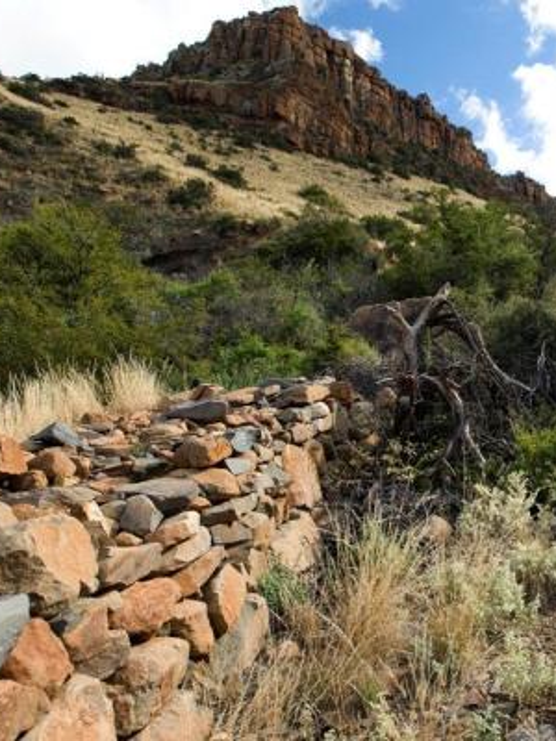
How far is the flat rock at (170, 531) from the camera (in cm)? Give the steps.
Edges: (146, 542), (200, 515)
True size ≈ 28.0 cm
Size in the image = √((200 - 146)² + (542 - 515)²) = 60 px
Focal length ≈ 700 px
Depth = focal length × true size / size in the image = 700 × 28.0 / 60 = 326.7 cm
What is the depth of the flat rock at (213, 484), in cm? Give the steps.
Edges: (192, 479), (238, 479)
True size ≈ 25.5 cm
Size in the image = 238 - 192 = 46 px
Depth = focal length × true size / size in the image = 700 × 25.5 / 46 = 388.0 cm
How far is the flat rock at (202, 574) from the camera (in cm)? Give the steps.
Edges: (179, 587), (226, 554)
True size ≈ 27.6 cm
Size in the image = √((226 - 179)² + (587 - 554)²) = 57 px
Depth = focal length × true size / size in the image = 700 × 27.6 / 57 = 338.9 cm
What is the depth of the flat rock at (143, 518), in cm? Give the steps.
Edges: (122, 507), (161, 522)
True size ≈ 19.3 cm
Size in the image = √((161 - 122)² + (522 - 507)²) = 42 px
Depth = focal length × true size / size in the image = 700 × 19.3 / 42 = 321.7 cm
